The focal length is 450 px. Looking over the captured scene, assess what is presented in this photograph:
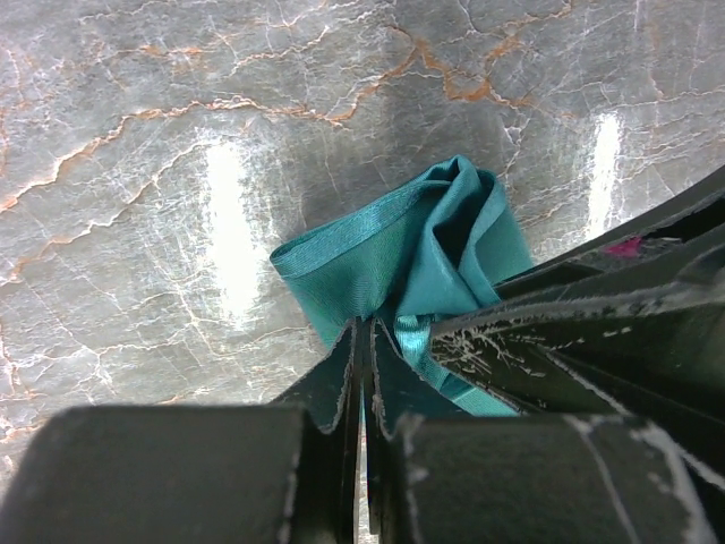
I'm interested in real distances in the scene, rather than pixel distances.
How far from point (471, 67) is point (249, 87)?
7.6cm

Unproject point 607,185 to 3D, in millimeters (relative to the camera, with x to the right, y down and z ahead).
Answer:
(93, -35, 172)

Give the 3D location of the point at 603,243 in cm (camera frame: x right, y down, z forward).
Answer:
(5.6, -0.7, 10.6)

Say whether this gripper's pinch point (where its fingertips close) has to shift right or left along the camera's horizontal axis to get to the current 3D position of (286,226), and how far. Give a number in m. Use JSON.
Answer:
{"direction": "left", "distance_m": 0.029}

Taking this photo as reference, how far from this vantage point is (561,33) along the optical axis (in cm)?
15.2

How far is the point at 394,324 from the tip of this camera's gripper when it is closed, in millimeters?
13

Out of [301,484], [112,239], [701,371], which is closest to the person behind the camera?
[301,484]

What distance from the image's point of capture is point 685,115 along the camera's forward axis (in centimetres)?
16.7

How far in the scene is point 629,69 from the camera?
0.521ft

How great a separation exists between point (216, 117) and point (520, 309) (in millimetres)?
116

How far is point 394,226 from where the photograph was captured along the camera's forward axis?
0.139 metres

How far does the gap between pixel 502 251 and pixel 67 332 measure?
16.4cm

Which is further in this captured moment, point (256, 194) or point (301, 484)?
point (256, 194)

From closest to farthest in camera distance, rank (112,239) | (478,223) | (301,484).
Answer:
(301,484) → (478,223) → (112,239)

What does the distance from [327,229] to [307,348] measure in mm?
62

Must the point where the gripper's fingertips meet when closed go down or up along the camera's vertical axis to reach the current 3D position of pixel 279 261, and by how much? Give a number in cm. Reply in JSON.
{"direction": "up", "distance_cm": 2.3}

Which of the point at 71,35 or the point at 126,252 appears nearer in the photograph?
the point at 71,35

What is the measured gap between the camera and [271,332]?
177 millimetres

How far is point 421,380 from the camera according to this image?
0.095 meters

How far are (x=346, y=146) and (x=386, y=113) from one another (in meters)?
0.018

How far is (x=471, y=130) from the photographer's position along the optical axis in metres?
0.160

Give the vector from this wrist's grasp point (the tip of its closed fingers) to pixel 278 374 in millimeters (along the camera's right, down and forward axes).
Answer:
(-36, 23, 35)

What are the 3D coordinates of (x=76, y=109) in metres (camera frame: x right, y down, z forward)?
(-0.096, -0.054, 0.144)

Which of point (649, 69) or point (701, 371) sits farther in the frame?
point (649, 69)

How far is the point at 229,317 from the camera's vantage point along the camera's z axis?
17.3 centimetres

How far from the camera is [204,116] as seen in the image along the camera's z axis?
14.9 centimetres

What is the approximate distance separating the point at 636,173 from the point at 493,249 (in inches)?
3.02
